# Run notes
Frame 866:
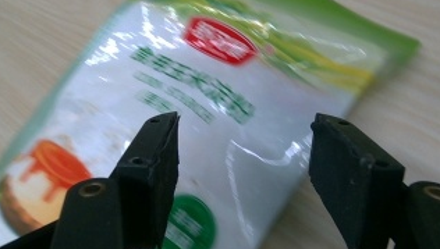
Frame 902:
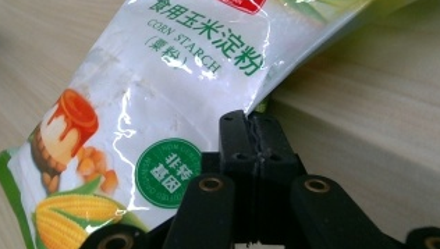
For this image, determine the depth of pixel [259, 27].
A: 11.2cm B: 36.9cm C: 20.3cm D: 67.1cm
A
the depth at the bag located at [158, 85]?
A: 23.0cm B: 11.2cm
B
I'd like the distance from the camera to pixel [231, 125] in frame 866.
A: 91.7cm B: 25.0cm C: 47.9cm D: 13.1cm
D
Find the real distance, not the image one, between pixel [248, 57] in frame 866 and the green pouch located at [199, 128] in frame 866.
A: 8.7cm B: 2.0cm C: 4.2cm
C
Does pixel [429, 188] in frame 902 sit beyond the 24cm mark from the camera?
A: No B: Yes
A
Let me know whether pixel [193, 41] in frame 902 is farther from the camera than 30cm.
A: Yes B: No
B
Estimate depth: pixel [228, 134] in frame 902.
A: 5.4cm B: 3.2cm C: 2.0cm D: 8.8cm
D
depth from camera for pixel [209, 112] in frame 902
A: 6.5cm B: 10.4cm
B
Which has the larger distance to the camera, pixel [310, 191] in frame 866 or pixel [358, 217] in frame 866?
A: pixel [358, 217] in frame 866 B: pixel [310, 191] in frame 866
B
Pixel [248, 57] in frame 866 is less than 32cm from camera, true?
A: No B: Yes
B
